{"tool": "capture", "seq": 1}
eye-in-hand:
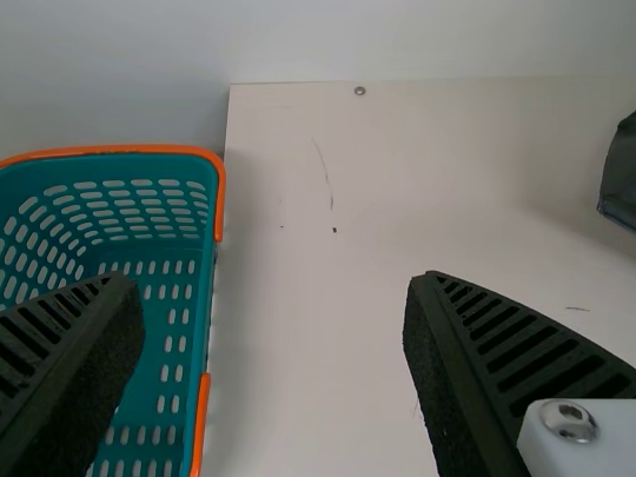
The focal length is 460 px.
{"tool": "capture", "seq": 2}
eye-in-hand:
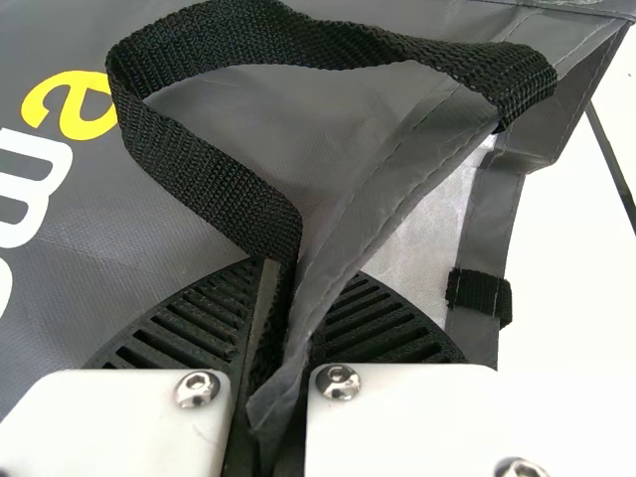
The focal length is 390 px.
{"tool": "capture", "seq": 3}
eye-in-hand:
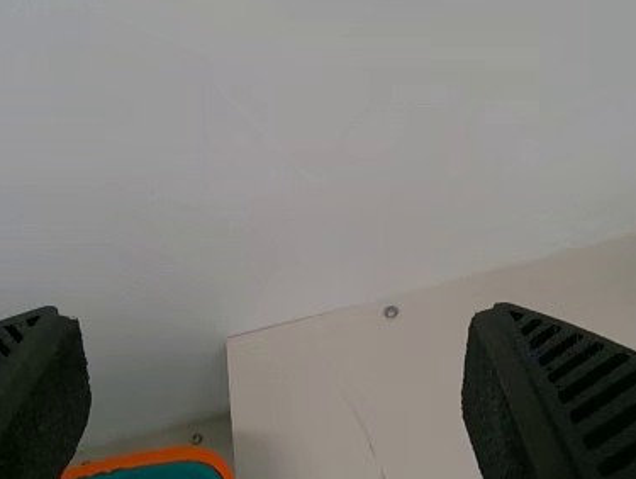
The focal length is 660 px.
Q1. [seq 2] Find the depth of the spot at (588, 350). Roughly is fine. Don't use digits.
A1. Three hundred five millimetres.

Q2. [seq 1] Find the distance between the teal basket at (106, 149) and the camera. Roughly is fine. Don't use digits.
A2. Five hundred six millimetres.

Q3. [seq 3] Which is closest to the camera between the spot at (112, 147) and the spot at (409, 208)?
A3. The spot at (112, 147).

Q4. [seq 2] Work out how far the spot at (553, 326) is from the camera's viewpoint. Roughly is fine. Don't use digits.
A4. Three hundred nine millimetres.

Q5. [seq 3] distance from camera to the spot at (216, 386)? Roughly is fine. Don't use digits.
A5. Seven hundred thirty-six millimetres.

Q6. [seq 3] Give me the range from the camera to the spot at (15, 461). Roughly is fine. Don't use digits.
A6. Ninety-one millimetres.

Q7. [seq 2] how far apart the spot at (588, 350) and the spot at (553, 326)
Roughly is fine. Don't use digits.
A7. Thirty-one millimetres.

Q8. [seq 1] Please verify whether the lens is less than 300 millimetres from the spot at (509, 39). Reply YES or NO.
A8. NO.

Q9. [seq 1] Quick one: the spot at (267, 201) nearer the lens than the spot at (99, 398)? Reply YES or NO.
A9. NO.

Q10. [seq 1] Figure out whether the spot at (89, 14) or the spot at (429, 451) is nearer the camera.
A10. The spot at (429, 451).

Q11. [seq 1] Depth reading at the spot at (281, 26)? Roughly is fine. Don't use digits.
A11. Five hundred thirty-two millimetres.

